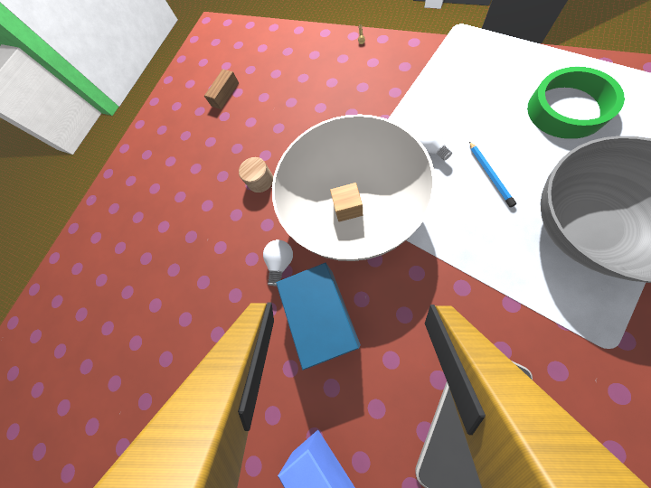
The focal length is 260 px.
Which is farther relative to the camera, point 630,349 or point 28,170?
point 28,170

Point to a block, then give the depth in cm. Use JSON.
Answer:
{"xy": [316, 316], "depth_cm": 26.7}

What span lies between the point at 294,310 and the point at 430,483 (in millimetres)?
209

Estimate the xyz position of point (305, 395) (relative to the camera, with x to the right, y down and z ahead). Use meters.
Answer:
(-0.023, 0.172, 0.299)

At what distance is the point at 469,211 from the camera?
0.33 meters

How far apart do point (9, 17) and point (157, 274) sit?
1.96 meters

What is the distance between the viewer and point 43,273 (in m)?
0.41

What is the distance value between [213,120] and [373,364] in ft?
1.48

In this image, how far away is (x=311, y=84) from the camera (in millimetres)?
436

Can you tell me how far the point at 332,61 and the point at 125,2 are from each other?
218.0cm

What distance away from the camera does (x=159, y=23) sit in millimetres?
1909

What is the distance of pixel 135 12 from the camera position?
1.75 m

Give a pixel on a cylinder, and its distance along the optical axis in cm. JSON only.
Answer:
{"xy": [256, 174], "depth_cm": 36.1}

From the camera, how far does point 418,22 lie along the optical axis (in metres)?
1.62

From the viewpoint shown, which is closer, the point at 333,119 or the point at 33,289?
the point at 333,119

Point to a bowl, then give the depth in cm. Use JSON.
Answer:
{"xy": [378, 175], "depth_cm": 35.3}

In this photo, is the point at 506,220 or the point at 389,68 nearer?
the point at 506,220

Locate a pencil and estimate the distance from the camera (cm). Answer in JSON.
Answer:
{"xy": [493, 175], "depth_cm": 33.1}

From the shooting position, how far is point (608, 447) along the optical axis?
24.5cm

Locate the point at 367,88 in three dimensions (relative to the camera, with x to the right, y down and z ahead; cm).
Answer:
(6.6, -24.6, 41.5)

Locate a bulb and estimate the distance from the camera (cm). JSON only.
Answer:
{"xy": [277, 259], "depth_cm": 31.7}

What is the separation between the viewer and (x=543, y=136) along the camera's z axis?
0.34 meters
